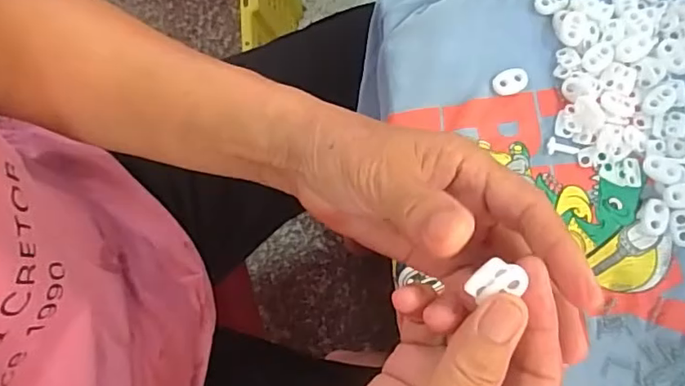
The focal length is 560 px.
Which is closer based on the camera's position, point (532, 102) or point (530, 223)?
point (530, 223)

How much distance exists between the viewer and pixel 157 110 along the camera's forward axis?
0.311 m

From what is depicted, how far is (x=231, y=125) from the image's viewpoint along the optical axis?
0.297m

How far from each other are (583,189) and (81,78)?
293 millimetres

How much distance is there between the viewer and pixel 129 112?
315 mm

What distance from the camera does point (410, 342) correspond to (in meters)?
0.256

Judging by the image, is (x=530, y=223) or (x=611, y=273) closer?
(x=530, y=223)

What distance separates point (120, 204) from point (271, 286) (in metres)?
0.476

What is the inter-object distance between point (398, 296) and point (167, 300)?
0.232 meters

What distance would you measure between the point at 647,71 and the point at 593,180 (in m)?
0.078

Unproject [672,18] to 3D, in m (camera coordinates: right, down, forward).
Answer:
(0.212, -0.112, 0.335)

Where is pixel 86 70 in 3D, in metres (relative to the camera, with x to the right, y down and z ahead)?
(-0.133, -0.064, 0.308)

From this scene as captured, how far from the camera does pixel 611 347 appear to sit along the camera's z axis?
314mm

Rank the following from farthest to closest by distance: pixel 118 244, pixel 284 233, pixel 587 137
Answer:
pixel 284 233, pixel 118 244, pixel 587 137

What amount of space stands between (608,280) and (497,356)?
152 mm

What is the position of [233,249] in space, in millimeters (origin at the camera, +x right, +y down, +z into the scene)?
(-95, 50, 511)

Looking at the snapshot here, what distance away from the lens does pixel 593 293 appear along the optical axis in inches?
8.25

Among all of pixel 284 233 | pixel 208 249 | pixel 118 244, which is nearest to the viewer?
pixel 118 244

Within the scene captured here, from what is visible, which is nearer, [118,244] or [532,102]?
[532,102]

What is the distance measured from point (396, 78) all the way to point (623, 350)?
218mm

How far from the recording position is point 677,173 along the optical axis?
317 millimetres

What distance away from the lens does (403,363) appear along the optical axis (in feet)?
0.839

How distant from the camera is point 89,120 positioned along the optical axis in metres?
0.323
